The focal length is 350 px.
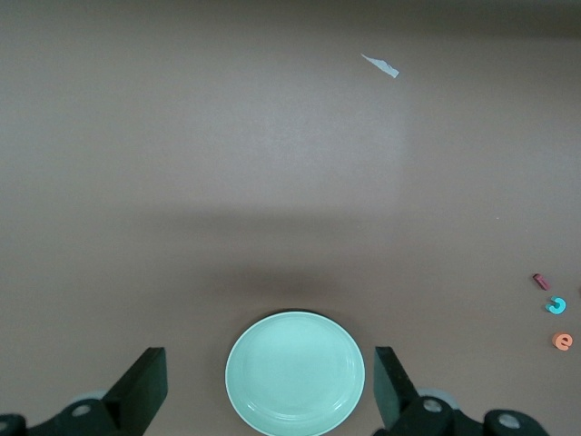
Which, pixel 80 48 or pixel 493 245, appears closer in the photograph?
pixel 80 48

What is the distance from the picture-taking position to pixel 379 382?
0.138 m

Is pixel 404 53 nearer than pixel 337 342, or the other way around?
pixel 404 53

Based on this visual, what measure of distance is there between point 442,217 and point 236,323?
0.332 m

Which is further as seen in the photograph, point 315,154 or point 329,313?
point 329,313

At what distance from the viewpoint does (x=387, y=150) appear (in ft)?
1.578

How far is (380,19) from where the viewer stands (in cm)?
45.6

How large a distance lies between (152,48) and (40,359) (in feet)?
1.533

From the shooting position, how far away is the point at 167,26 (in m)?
0.449

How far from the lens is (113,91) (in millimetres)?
458

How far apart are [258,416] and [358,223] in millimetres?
317

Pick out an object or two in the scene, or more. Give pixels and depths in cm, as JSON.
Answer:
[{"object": "green plate", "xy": [294, 372], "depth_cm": 51.7}, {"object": "paper scrap", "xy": [379, 64], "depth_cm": 46.4}]

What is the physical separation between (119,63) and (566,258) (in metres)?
0.681

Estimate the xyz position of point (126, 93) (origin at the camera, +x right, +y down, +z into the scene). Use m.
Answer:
(-0.219, -0.169, 0.459)

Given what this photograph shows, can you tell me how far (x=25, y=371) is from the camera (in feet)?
1.674

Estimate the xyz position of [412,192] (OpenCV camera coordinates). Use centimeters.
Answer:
(16.6, -4.2, 49.0)

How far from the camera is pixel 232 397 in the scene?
49.9 cm

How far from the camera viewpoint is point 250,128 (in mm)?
471
